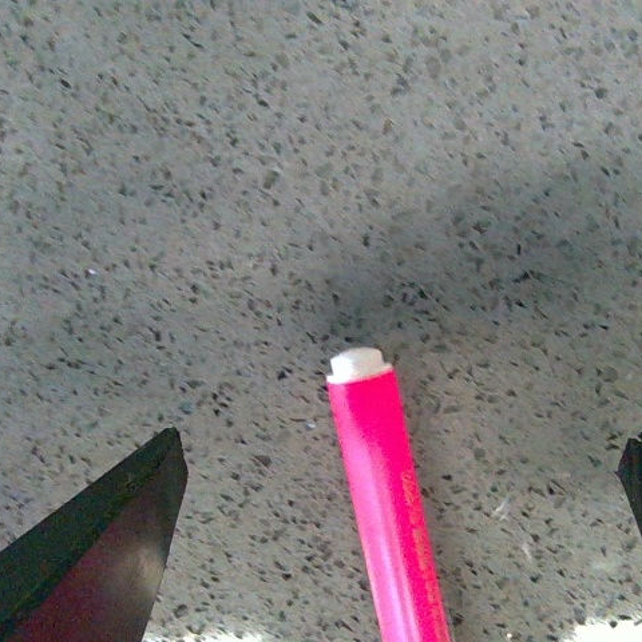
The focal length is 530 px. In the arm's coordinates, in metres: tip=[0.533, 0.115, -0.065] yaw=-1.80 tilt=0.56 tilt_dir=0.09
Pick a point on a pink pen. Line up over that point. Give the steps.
Pink pen: pixel (363, 381)
Going straight down, the gripper lands at: (399, 433)
Offset right in the picture ≈ -0.008 m
Offset up in the picture ≈ 0.011 m
Picture right, in the arm's axes = (cos(yaw), sin(yaw)) = (cos(-1.80), sin(-1.80)) = (-0.227, -0.974)
Picture up, in the arm's axes = (-sin(yaw), cos(yaw)) = (0.974, -0.227)
Move = offset right × picture right + offset up × picture up = -0.008 × (-0.227, -0.974) + 0.011 × (0.974, -0.227) = (0.013, 0.005) m
Target = tip + move = (0.533, 0.115) + (0.013, 0.005) = (0.546, 0.120) m
Length of the move = √(0.013² + 0.005²) = 0.014 m
Lined up already (within 0.02 m)? 0.014 < 0.02, so yes
